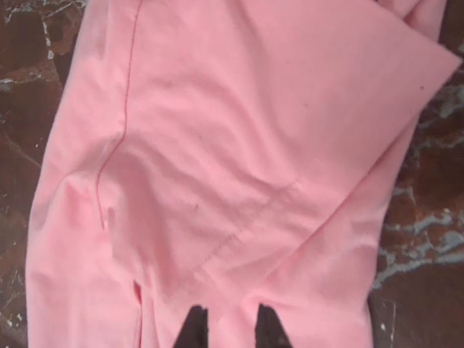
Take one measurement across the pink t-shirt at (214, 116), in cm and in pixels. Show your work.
Actual size ≈ 20.2 cm
Edges: (66, 85), (402, 156)
Apparent size = √((402 − 66)² + (156 − 85)²) = 343 px
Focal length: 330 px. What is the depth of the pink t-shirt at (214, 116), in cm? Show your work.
Distance = focal length × actual size / apparent size = 330 × 20.2 / 343 = 19.4 cm
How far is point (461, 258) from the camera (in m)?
0.14
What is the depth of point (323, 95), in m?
0.16
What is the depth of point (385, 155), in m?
0.15
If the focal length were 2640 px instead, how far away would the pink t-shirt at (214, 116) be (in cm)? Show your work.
Distance = focal length × actual size / apparent size = 2640 × 20.2 / 343 = 155.5 cm
